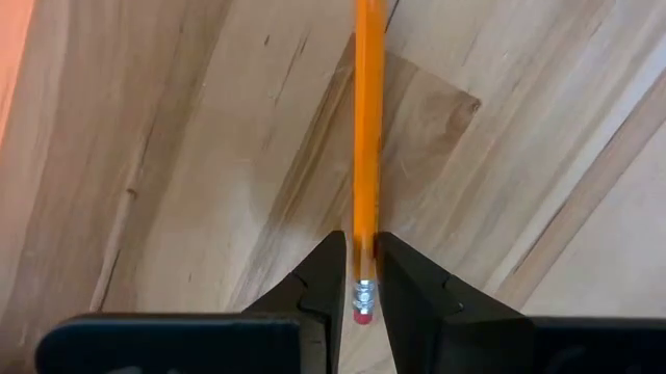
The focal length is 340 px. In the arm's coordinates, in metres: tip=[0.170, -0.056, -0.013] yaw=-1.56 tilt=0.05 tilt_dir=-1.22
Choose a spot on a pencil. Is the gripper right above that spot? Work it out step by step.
Pencil: at (366, 112)
Where the gripper would land: (363, 238)
Error right in the picture ≈ -0.001 m
Error up in the picture ≈ 0.044 m
Picture right, in the arm's axes = (cos(yaw), sin(yaw)) = (cos(-1.56), sin(-1.56)) = (0.011, -1.000)
Picture up, in the arm's axes = (-sin(yaw), cos(yaw)) = (1.000, 0.011)
Move = error right · picture right + error up · picture up = -0.001 · (0.011, -1.000) + 0.044 · (1.000, 0.011) = (0.044, 0.001) m
New position = tip + move = (0.170, -0.056) + (0.044, 0.001) = (0.214, -0.055) m
Length of the move = √(0.044² + 0.001²) = 0.044 m
Lined up (within 0.02 m)? 0.044 ≥ 0.02, so no
